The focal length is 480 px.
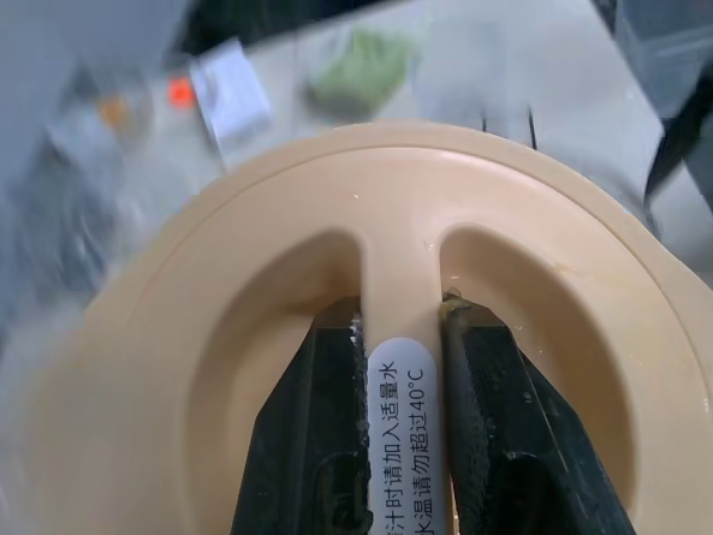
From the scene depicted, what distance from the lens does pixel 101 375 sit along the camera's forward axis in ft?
0.289

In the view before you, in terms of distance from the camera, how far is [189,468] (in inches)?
3.48

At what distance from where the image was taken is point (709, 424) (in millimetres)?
88

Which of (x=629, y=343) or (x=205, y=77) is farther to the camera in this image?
(x=205, y=77)

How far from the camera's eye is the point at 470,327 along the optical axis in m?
0.079

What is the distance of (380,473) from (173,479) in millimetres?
39

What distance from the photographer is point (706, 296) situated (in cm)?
9.6

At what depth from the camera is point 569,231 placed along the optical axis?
0.103 m

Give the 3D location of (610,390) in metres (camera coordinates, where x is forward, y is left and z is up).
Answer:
(0.091, -0.049, -0.024)

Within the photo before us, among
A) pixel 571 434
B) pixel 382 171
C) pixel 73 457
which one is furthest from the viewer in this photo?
pixel 382 171

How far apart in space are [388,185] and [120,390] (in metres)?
0.067

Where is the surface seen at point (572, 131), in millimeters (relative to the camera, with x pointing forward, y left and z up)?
(477, -217, 136)

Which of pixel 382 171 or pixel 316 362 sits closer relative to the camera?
pixel 316 362

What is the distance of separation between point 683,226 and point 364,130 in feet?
1.293

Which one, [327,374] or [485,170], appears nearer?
[327,374]

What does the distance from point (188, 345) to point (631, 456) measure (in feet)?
0.274

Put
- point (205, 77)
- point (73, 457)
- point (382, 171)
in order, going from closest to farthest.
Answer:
point (73, 457) < point (382, 171) < point (205, 77)

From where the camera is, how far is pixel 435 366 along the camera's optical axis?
8.3cm

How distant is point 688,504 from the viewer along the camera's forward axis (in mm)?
82

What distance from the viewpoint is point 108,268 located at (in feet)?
1.878

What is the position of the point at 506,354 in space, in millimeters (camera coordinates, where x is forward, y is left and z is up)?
(73, -23, -13)

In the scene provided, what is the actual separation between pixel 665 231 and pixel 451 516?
1.350 ft
